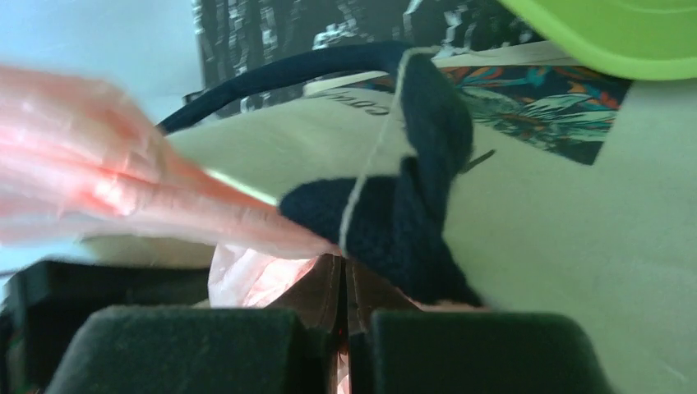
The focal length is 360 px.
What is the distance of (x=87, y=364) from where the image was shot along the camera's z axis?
0.03 metres

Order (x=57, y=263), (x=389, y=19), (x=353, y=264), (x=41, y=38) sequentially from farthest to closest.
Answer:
(x=41, y=38)
(x=389, y=19)
(x=57, y=263)
(x=353, y=264)

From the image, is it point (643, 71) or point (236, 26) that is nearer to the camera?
point (643, 71)

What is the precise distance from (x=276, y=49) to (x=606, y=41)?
349 millimetres

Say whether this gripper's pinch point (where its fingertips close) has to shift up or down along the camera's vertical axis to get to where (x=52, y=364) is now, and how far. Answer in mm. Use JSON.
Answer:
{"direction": "down", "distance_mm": 58}

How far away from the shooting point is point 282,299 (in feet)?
0.28

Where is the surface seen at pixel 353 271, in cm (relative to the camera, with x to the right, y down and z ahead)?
(0.1, 2.0, 10.3)

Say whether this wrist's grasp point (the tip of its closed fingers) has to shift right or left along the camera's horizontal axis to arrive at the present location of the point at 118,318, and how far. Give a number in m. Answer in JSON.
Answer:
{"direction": "left", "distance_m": 0.020}

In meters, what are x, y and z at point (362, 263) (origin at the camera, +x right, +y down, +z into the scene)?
(0.004, 0.020, 0.110)

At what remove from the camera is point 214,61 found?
1.746 feet

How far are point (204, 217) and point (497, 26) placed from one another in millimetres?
250

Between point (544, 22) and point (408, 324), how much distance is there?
0.649 feet

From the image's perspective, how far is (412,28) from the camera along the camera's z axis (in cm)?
30.2

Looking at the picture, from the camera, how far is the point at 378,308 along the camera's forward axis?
0.253 ft

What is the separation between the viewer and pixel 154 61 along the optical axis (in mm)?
559

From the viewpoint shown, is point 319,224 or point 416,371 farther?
point 319,224

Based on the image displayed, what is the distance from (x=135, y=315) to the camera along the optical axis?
0.109ft

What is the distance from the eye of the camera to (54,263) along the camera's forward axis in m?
0.18

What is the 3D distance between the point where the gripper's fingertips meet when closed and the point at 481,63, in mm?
191

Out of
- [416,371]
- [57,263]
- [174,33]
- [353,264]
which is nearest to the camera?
[416,371]

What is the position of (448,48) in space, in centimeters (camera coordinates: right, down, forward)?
(8.1, -12.5, 28.9)

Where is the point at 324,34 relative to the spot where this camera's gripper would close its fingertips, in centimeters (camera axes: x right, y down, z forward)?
(-2.4, -19.2, 22.0)

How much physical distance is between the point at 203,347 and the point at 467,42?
0.30 meters

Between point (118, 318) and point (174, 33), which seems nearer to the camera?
point (118, 318)

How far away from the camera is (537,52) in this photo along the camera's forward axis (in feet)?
0.80

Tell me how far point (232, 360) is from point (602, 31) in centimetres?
22.3

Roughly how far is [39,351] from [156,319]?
18.9 centimetres
